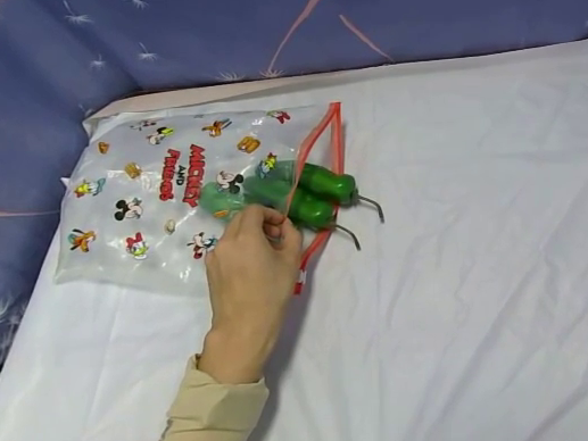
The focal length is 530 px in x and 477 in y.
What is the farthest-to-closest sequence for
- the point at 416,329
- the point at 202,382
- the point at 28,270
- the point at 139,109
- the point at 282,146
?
the point at 139,109
the point at 28,270
the point at 282,146
the point at 416,329
the point at 202,382

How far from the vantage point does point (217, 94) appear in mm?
720

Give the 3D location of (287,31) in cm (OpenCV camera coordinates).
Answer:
(-0.9, -23.5, 57.9)

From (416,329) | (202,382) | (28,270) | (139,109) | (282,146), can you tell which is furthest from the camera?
(139,109)

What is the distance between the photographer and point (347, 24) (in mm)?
559

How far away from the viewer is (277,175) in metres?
0.56

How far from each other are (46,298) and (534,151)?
1.833 feet

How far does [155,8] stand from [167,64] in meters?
0.11

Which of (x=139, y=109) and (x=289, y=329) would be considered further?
(x=139, y=109)

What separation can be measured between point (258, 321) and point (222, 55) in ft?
1.23

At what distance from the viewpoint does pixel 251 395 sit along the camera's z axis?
44.1 cm

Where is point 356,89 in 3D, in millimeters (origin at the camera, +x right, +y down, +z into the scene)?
(79, -187, 663)

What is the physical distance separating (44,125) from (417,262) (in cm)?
47.0

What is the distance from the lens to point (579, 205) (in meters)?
0.52

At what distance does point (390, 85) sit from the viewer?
657 mm

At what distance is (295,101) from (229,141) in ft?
0.41

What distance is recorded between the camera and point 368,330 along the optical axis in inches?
20.44

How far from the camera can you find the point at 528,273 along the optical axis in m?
0.51

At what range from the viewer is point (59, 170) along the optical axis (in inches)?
27.41

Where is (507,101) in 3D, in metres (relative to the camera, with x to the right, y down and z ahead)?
(0.262, -0.162, 0.604)

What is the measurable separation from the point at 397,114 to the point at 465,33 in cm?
13.6

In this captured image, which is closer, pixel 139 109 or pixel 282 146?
pixel 282 146
